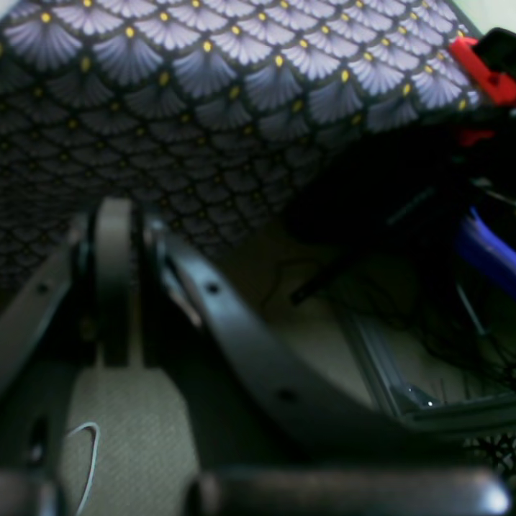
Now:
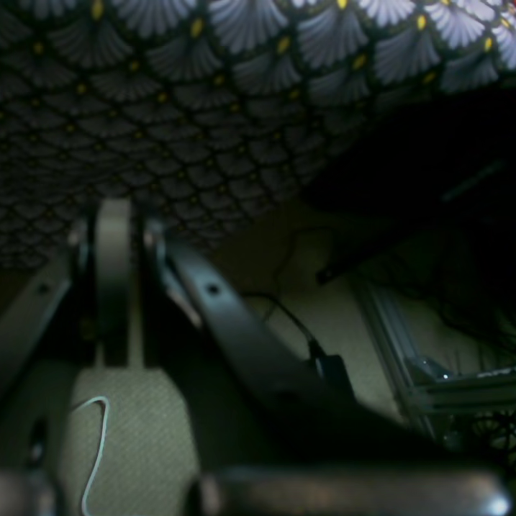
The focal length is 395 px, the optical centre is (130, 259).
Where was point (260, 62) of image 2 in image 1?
[217, 105]
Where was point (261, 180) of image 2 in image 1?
[236, 206]
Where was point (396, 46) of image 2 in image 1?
[325, 94]
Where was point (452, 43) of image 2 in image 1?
[372, 91]
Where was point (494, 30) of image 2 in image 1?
[413, 77]
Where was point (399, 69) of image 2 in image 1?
[330, 112]
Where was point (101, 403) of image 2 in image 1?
[91, 429]
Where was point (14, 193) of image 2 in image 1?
[12, 217]
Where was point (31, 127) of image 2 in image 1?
[30, 156]
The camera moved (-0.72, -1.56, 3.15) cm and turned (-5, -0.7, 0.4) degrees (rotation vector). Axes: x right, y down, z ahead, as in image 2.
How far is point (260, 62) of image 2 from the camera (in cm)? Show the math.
Same point in image 1: (217, 105)
Lens distortion: small
With the camera's turn undone = (217, 105) rotated by (5, 0.7, -0.4) degrees = (224, 63)
Disparity in x = 224 - 260 = -36 px
Pixels from centre = 224 - 130 = 94 px
Depth = (focal length * move right - pixels from centre * move ahead) / disparity = (395 * (-0.72) - 94 * 3.15) / (-36) = (-284.4 - 296.1) / (-36) = -580.5 / (-36) = 16.1 cm
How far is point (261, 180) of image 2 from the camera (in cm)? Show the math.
Same point in image 1: (236, 206)
Lens distortion: small
With the camera's turn undone = (236, 206) rotated by (5, 0.7, -0.4) degrees = (242, 169)
Disparity in x = 242 - 261 = -19 px
Pixels from centre = 242 - 130 = 112 px
Depth = (focal length * move right - pixels from centre * move ahead) / disparity = (395 * (-0.72) - 112 * 3.15) / (-19) = (-284.4 - 352.8) / (-19) = -637.2 / (-19) = 33.5 cm
